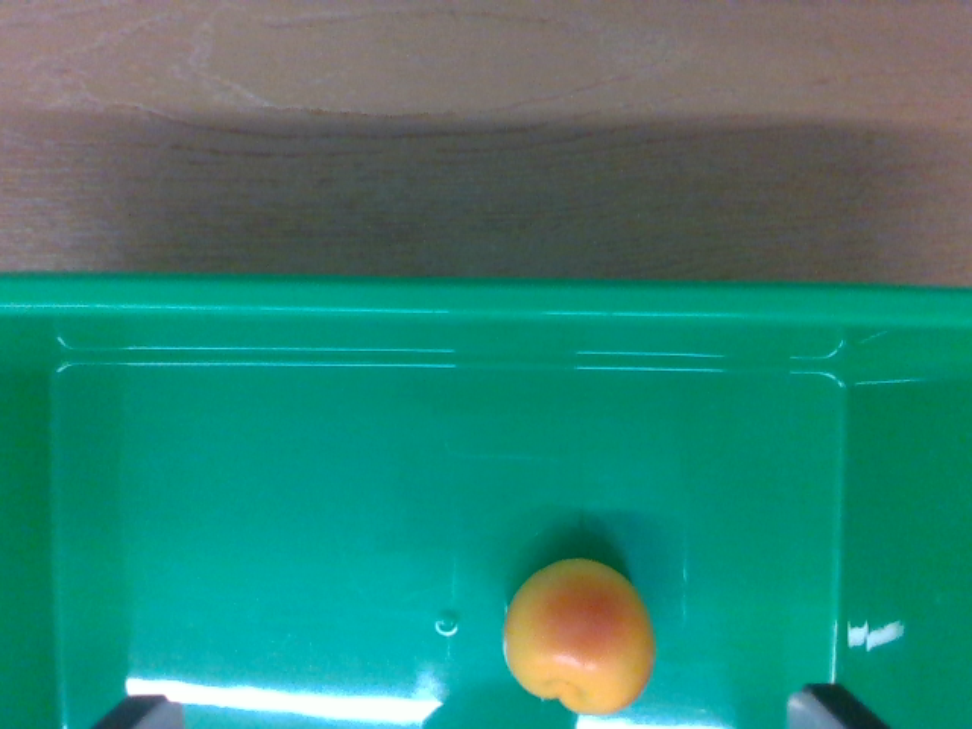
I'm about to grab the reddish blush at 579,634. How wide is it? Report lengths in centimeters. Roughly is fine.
Approx. 3 cm.
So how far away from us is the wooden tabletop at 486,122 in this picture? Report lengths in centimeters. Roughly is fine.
Approx. 40 cm.
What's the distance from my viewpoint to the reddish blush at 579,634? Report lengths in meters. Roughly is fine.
Approx. 0.36 m.
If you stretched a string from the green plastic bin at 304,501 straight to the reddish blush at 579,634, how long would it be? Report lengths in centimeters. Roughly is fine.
Approx. 14 cm.
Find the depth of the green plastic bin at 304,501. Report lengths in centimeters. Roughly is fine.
Approx. 41 cm.
